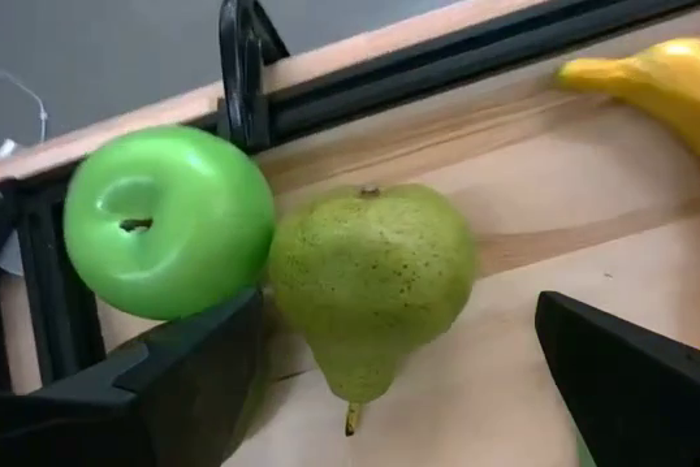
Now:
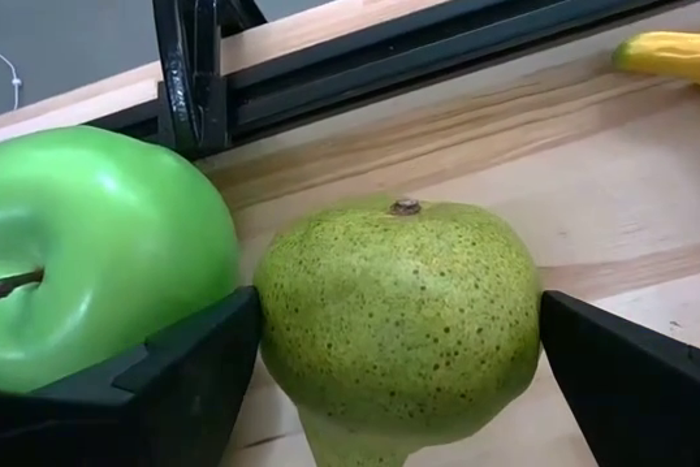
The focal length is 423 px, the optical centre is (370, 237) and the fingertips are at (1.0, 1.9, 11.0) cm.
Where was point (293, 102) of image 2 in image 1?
[315, 113]
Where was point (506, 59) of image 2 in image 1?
[472, 81]
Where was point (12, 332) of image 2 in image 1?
[133, 259]
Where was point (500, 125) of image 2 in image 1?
[470, 129]
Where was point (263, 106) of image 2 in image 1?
[294, 116]
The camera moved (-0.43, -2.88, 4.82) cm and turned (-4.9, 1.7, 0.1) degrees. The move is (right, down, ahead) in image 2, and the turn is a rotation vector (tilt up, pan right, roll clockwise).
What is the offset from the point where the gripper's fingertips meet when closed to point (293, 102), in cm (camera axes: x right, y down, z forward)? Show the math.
Match in image 1: (315, 113)
Lens distortion: small
Without the rotation = (315, 113) rotated by (4.9, -1.7, -0.1) degrees = (300, 72)
Parallax in y = 72 − 102 = -30 px
Pixels from centre = 72 − 237 = -165 px
Depth = (focal length × move down − pixels from centre × move ahead) / parallax = (423 × (-2.88) − (-165) × 4.82) / (-30) = (-1218.24 − (-795.3)) / (-30) = -422.94 / (-30) = 14.1 cm
Right of the camera = (x − centre x) × depth / focal length = (293 − 370) × 14.1 / 423 = -2.6 cm
Down from the camera = (y − centre y) × depth / focal length = (102 − 237) × 14.1 / 423 = -4.5 cm
Offset = (right, down, depth) − fingertips = (-2.6, -4.5, 14.1) − (1.0, 1.9, 11.0) = (-3.6, -6.4, 3.1) cm
Between the fingers? no
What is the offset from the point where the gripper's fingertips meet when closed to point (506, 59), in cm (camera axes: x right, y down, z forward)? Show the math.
Match in image 1: (472, 81)
Lens distortion: small
Without the rotation = (472, 81) rotated by (4.9, -1.7, -0.1) degrees = (462, 40)
Parallax in x = 462 − 506 = -44 px
Pixels from centre = 462 − 370 = 92 px
Depth = (focal length × move right − pixels from centre × move ahead) / parallax = (423 × (-0.43) − 92 × 4.82) / (-44) = (-181.89 − 443.44) / (-44) = -625.33 / (-44) = 14.2 cm
Right of the camera = (x − centre x) × depth / focal length = (506 − 370) × 14.2 / 423 = 4.6 cm
Down from the camera = (y − centre y) × depth / focal length = (59 − 237) × 14.2 / 423 = -6.0 cm
Offset = (right, down, depth) − fingertips = (4.6, -6.0, 14.2) − (1.0, 1.9, 11.0) = (3.6, -7.9, 3.2) cm
Between the fingers? no
